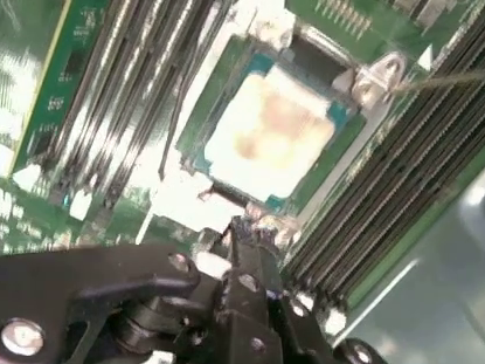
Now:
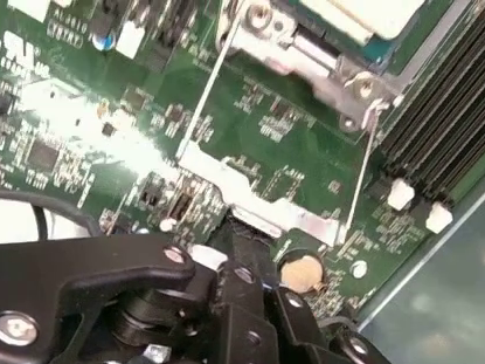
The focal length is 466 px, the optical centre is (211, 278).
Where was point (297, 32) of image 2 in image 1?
[212, 190]
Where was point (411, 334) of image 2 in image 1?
out of view
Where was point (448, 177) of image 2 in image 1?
[345, 287]
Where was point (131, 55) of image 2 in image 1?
[81, 217]
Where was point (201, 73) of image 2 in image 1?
[140, 213]
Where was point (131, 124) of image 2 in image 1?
hidden
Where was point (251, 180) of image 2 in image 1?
hidden
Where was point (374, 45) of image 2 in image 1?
[272, 200]
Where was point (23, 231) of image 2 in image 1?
hidden
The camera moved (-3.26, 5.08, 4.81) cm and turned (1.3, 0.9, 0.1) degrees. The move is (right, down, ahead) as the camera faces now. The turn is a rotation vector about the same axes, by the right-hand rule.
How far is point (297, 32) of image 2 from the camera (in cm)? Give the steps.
Match in image 1: (212, 190)
Lens distortion: small
With the camera's turn undone = (212, 190) rotated by (-1.3, -0.9, -0.1) degrees = (205, 201)
Shift in y = 201 - 32 = 169 px
Pixels from centre = 201 - 278 = -77 px
Depth = (focal length * move down - pixels from centre * move ahead) / shift = (466 * 5.08 - (-77) * 4.81) / 169 = (2367.28 - (-370.37)) / 169 = 2737.65 / 169 = 16.2 cm
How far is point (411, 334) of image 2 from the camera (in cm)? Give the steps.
Match in image 1: out of view, so can't triangulate
Depth by eye: about 22.4 cm
